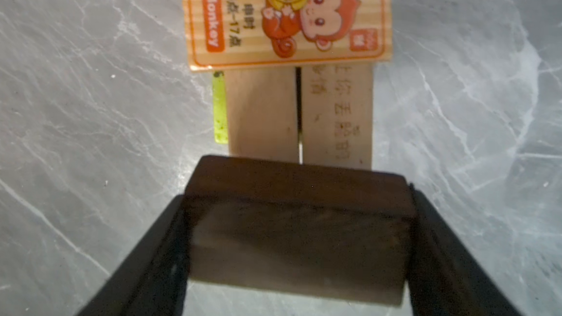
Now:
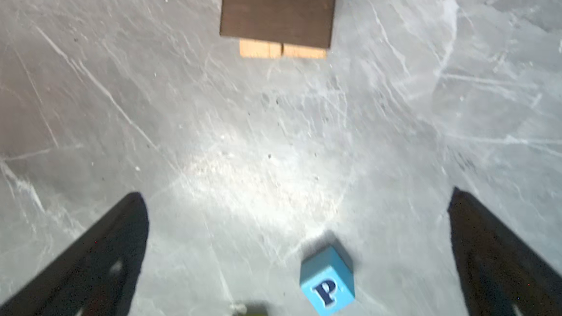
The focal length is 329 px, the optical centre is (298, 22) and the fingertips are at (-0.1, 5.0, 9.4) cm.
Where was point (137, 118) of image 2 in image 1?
[85, 243]
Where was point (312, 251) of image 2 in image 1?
out of view
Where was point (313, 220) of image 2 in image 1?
out of view
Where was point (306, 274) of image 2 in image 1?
out of view
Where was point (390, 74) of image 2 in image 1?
[446, 158]
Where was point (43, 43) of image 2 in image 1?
out of view
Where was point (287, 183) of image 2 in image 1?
[308, 314]
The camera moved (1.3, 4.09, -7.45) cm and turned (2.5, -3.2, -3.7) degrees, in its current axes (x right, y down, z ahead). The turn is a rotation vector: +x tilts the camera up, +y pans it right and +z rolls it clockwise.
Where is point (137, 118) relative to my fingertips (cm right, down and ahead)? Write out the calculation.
In image 1: (85, 243)
Lens distortion: small
With the camera's turn undone = (85, 243) rotated by (-2.5, 3.2, 3.7) degrees = (90, 242)
Disparity in y = 242 − 118 = 124 px
Pixels from centre = 242 − 22 = 220 px
Depth = (focal length × move down − pixels from centre × move ahead) ÷ disparity = (329 × 4.09 − 220 × (-7.45)) ÷ 124 = (1345.61 − (-1639)) ÷ 124 = 2984.61 ÷ 124 = 24.1 cm
Right of the camera ≈ -11.8 cm
Down from the camera ≈ 6.6 cm
From the fingertips = (right, down, depth) − fingertips = (-11.8, 6.6, 24.1) − (-0.1, 5.0, 9.4) = (-11.7, 1.6, 14.7) cm
Between the fingers? no
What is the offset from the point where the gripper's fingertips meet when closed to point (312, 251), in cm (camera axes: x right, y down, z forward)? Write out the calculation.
In image 1: out of view, so can't triangulate
Depth ≈ 24.3 cm
Right of the camera ≈ 1.0 cm
Down from the camera ≈ 15.8 cm
From the fingertips = (right, down, depth) − fingertips = (1.0, 15.8, 24.3) − (-0.1, 5.0, 9.4) = (1.1, 10.8, 14.9) cm
Between the fingers? no
